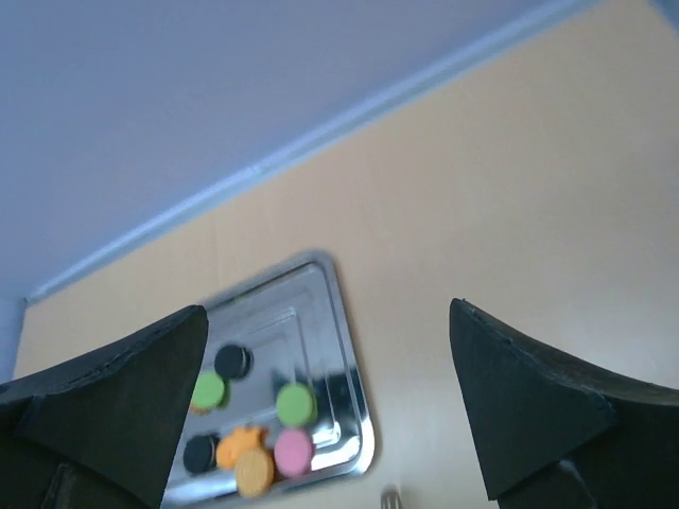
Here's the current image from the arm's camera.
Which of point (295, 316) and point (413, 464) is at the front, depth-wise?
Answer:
point (413, 464)
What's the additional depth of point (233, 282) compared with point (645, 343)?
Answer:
about 23.9 cm
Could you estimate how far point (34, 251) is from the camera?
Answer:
about 76.9 cm
